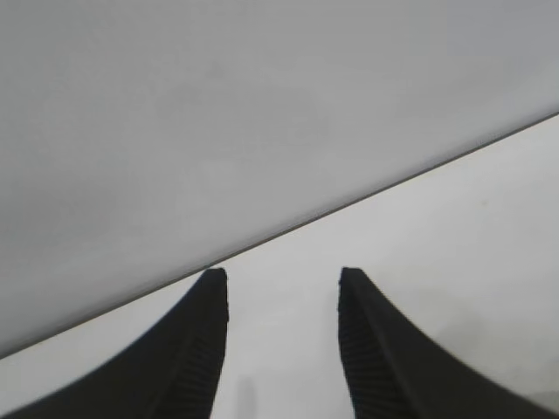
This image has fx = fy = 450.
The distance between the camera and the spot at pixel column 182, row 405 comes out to 7.3 cm.
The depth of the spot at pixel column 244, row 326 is 32.8 cm.
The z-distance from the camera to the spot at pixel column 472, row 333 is 34.8 cm.
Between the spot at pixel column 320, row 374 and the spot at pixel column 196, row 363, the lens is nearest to the spot at pixel column 196, row 363.
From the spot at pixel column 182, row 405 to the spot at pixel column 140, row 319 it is 27.0 cm.
